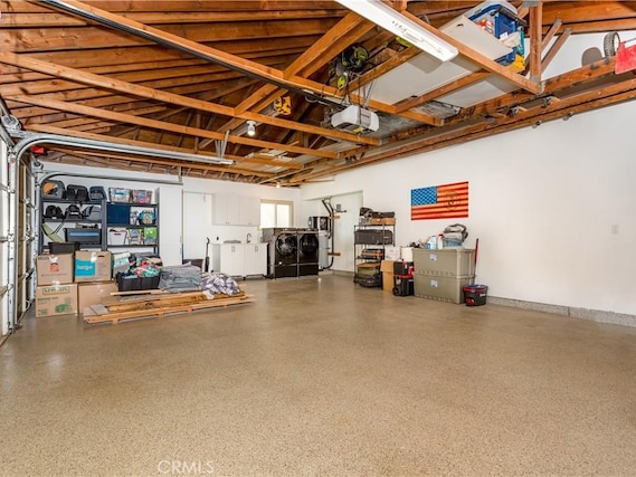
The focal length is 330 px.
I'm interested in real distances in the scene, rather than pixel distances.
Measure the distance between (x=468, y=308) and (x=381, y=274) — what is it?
240 centimetres

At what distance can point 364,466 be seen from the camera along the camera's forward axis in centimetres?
169

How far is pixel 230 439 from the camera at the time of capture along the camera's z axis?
6.27 feet

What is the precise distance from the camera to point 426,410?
2228 mm

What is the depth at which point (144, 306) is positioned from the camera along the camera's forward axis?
4.88 meters

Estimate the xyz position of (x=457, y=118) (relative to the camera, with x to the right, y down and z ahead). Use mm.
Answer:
(2104, -1800, 4997)

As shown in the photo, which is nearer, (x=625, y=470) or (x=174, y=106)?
(x=625, y=470)

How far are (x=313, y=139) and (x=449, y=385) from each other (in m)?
5.57

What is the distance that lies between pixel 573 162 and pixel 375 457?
5.17 m

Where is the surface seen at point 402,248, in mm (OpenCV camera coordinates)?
(1799, 212, 7031)

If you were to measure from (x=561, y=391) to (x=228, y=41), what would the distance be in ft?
13.7

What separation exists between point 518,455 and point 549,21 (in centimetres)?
443

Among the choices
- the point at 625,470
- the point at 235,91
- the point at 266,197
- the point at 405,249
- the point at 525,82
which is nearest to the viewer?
the point at 625,470

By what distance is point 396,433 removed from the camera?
196 centimetres

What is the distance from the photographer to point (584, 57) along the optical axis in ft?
14.3

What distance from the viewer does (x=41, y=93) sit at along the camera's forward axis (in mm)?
4041

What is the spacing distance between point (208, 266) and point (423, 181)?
5.97 m

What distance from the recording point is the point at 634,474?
64.3 inches

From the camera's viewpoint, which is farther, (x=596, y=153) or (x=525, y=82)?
(x=596, y=153)

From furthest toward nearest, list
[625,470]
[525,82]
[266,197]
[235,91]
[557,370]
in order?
[266,197]
[235,91]
[525,82]
[557,370]
[625,470]

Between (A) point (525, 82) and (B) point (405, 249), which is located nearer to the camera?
(A) point (525, 82)

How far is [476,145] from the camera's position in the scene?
6135mm

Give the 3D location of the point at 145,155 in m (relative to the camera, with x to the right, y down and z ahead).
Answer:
(-3.67, -1.76, 7.13)
